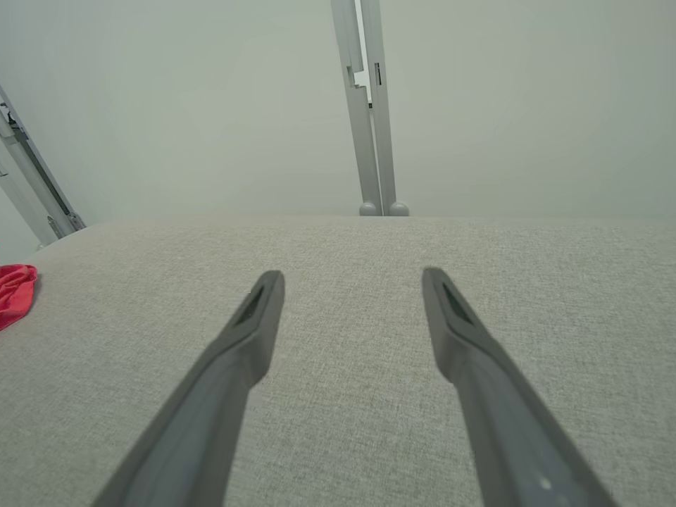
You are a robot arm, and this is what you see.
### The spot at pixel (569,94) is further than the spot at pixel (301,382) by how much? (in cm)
about 30.0 cm

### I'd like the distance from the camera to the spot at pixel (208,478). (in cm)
about 5.8 cm

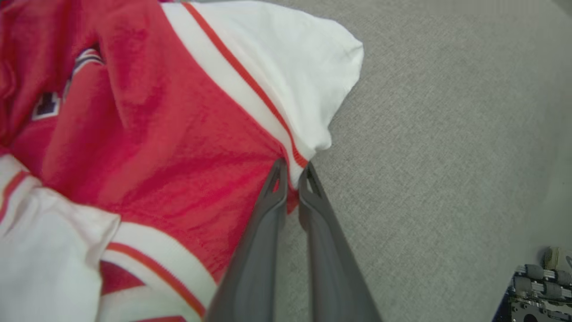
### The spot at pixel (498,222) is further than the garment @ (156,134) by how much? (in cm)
about 4.0 cm

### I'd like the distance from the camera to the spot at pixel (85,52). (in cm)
about 10.3 cm

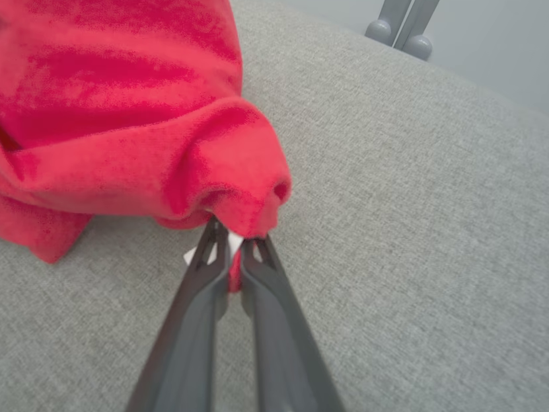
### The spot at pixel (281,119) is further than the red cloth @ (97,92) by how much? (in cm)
about 9.9 cm

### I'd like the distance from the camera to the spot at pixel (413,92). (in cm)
about 23.4 cm

